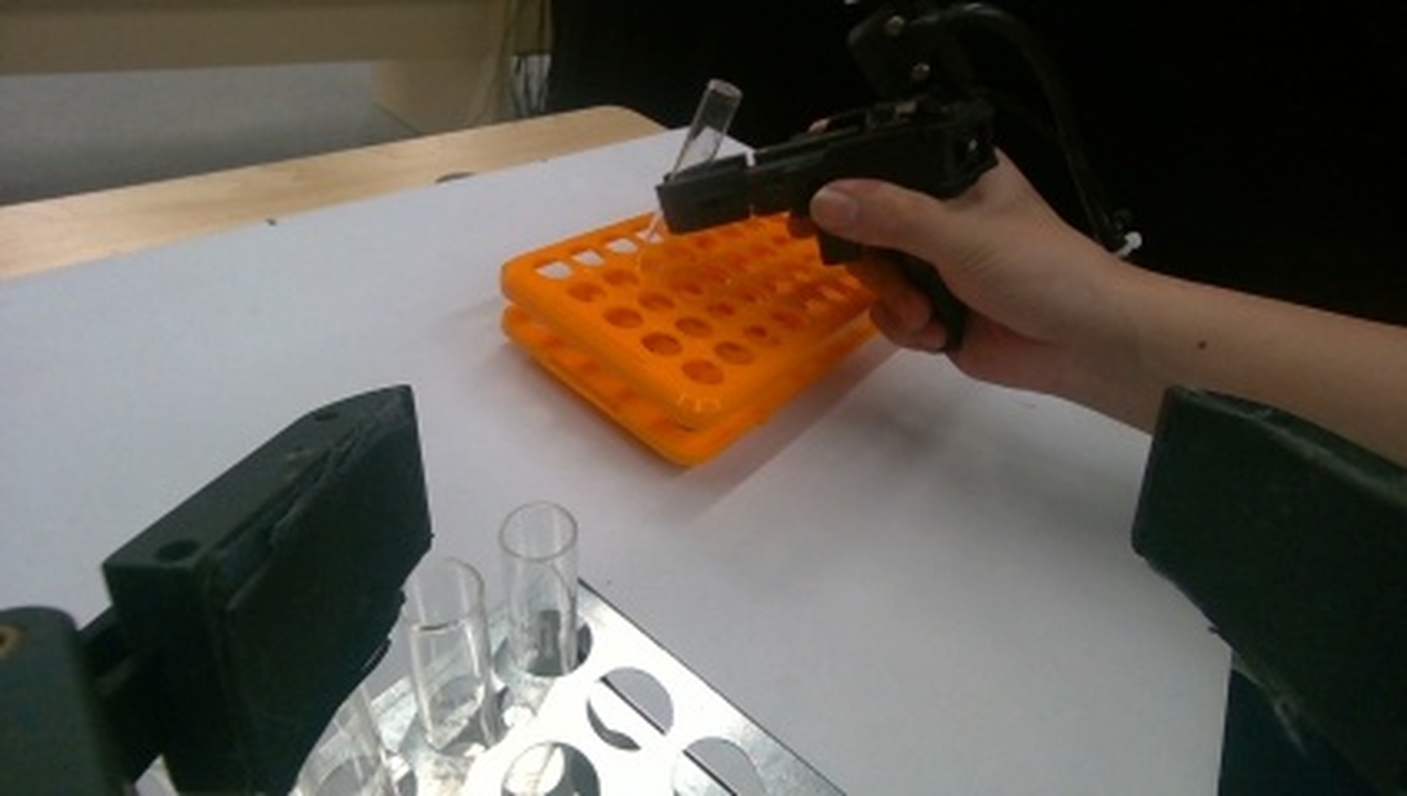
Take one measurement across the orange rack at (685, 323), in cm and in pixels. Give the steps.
True size ≈ 12.8 cm
Opposite edges: (591, 232), (791, 396)
Apparent size = √((791 − 591)² + (396 − 232)²) = 259 px
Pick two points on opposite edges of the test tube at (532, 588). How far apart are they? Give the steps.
True size ≈ 1.3 cm
Opposite edges: (509, 588), (575, 588)
Apparent size = 575 − 509 = 66 px
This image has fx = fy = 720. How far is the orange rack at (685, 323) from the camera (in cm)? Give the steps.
Distance = focal length × true size / apparent size = 720 × 12.8 / 259 = 35.6 cm
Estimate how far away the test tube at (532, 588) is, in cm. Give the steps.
Distance = focal length × true size / apparent size = 720 × 1.3 / 66 = 14.2 cm
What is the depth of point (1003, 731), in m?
0.257
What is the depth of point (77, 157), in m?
1.551
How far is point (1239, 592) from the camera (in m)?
0.077
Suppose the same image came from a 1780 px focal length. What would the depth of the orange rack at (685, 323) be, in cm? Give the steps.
Distance = focal length × true size / apparent size = 1780 × 12.8 / 259 = 88.0 cm
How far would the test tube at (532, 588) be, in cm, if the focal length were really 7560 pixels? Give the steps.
Distance = focal length × true size / apparent size = 7560 × 1.3 / 66 = 148.9 cm
